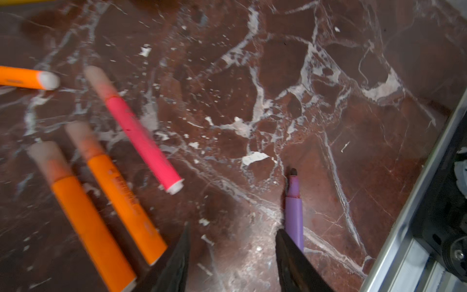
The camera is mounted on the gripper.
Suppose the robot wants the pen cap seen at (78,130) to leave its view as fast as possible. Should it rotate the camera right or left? right
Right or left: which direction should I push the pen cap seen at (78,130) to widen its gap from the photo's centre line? left
